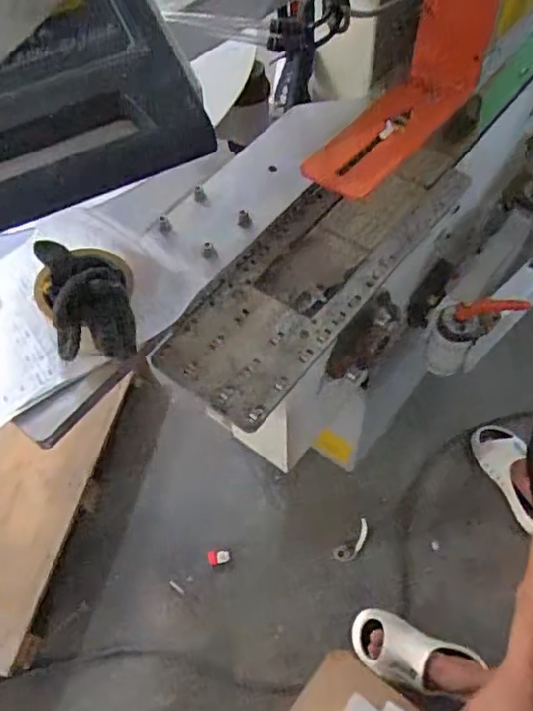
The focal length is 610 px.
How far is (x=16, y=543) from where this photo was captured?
131.2cm

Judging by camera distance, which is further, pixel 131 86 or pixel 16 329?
pixel 16 329

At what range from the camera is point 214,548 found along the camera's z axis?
1.367 metres

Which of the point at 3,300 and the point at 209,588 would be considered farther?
the point at 209,588

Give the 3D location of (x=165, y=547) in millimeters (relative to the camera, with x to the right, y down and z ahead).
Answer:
(-225, 428, 1343)

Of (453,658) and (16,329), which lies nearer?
(16,329)

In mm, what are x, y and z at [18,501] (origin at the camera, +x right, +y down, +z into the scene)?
(-558, 328, 1337)

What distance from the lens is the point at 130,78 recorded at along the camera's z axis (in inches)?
15.35

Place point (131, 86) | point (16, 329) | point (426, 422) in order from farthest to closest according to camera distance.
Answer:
1. point (426, 422)
2. point (16, 329)
3. point (131, 86)

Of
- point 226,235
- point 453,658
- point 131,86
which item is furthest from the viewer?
point 453,658

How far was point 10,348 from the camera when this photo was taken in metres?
0.621

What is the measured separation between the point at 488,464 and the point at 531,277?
2.298ft

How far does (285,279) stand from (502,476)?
0.972m

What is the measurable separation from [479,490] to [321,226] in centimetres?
93.2

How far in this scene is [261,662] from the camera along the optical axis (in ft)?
4.124

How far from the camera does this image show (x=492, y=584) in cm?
130.6

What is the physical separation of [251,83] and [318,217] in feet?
1.003

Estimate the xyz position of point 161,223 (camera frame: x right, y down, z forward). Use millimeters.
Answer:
(-120, -150, 694)

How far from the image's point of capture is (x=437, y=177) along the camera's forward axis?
76.8cm

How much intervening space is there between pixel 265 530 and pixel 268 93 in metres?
0.911

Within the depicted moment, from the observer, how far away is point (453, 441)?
148.6 centimetres

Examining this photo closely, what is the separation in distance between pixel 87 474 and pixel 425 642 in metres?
0.794

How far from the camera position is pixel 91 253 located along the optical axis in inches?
24.12
